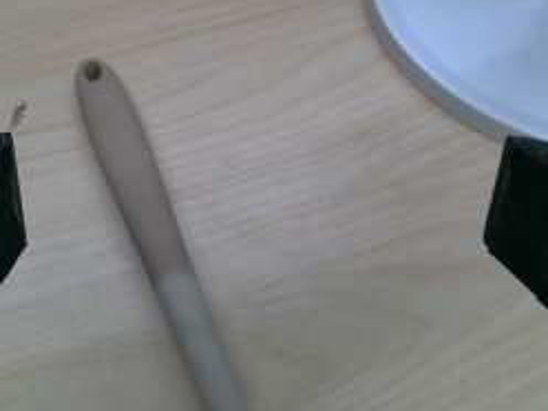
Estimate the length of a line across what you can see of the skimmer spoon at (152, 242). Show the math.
True size ≈ 1.8 cm
Edge pixels: (137, 249), (180, 231)
Apparent size = √((180 − 137)² + (249 − 231)²) = 47 px
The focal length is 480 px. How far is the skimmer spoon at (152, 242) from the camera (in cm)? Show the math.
Distance from the camera = focal length × true size ÷ apparent size = 480 × 1.8 ÷ 47 = 18.4 cm
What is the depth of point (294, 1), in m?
0.265
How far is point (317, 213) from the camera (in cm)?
19.9
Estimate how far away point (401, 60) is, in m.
0.235
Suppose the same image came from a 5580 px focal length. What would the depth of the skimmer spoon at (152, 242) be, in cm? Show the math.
Distance from the camera = focal length × true size ÷ apparent size = 5580 × 1.8 ÷ 47 = 213.7 cm
